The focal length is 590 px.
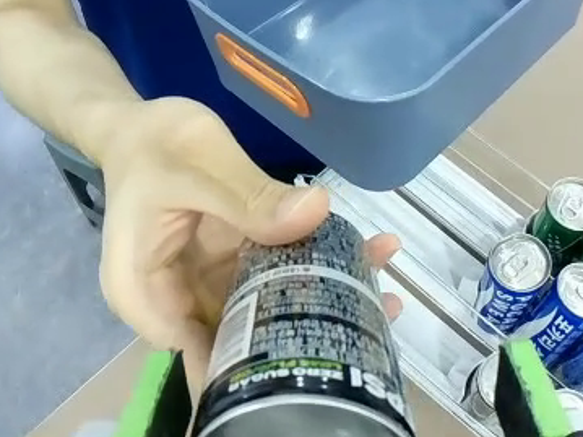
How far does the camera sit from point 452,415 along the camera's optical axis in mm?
528

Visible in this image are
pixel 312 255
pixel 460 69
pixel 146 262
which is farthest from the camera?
pixel 460 69

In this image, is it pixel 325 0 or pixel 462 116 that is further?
pixel 325 0

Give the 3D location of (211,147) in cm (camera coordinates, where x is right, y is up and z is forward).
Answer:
(-3.2, 2.8, 23.1)

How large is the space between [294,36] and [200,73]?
157mm

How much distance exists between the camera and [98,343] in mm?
1525

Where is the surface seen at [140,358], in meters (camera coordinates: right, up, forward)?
(-0.161, -0.148, 0.596)

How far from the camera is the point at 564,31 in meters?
0.371

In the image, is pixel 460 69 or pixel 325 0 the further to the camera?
pixel 325 0

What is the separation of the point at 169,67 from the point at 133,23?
6.6cm

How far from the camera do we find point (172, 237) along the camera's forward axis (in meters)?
0.245

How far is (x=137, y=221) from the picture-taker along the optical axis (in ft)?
0.783

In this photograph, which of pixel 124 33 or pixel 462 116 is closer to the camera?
pixel 462 116

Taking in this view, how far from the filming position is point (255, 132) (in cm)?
66.1

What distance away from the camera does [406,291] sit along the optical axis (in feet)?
1.923

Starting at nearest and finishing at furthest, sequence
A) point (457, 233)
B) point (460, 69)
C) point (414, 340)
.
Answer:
1. point (460, 69)
2. point (414, 340)
3. point (457, 233)

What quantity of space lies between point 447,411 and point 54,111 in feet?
1.432

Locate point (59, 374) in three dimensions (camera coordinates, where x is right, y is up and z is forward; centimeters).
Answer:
(-64.3, -43.4, 149.5)

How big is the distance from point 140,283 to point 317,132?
14.6cm

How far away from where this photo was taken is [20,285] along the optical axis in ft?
5.331

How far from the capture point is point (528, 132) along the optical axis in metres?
0.655

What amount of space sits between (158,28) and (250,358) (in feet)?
1.345

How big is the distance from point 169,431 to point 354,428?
0.043 metres
